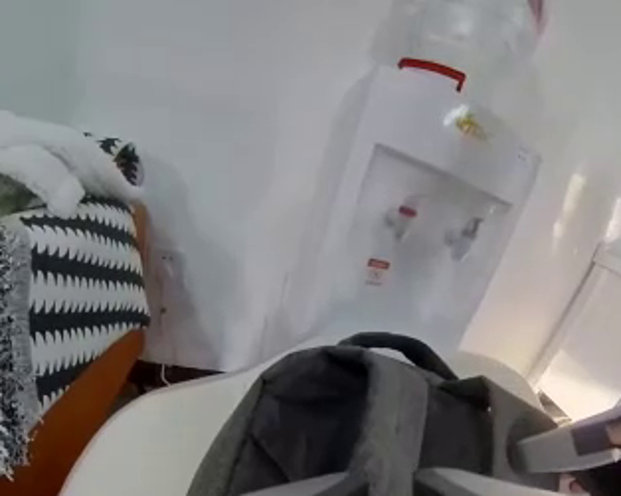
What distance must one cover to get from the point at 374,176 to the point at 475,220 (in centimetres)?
16.7

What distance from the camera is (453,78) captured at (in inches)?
15.57

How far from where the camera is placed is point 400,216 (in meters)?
0.397

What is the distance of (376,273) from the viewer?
432mm

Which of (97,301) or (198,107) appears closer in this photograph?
(97,301)

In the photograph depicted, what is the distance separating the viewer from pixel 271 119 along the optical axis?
0.627 m

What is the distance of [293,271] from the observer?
2.336 feet

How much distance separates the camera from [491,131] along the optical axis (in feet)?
1.188

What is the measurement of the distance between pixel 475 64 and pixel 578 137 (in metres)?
0.406

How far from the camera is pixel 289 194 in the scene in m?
0.669

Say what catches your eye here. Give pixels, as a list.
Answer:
- grey backpack (319, 410)
- grey shoulder strap (390, 439)

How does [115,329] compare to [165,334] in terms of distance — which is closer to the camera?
[115,329]

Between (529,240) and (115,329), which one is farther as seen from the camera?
(529,240)

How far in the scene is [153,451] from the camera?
215 millimetres

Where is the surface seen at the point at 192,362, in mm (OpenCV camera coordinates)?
(-324, 290, 749)

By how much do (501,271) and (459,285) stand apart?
45.6 cm

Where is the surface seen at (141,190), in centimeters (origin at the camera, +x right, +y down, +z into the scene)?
(-32.4, -11.9, 57.1)

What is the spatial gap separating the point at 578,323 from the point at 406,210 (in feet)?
3.166
